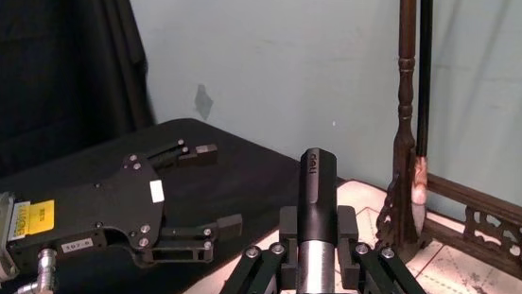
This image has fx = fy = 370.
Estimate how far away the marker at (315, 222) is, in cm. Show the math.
Real size ≈ 1.7 cm
Endpoints: (297, 222), (336, 223)
Size in pixels = √((336 − 297)² + (223 − 222)²) = 39 px
Distance from the camera = focal length × real size / size in pixels = 370 × 1.7 / 39 = 16.1 cm
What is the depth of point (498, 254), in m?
0.28
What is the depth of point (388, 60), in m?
0.43
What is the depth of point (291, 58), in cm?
54.0
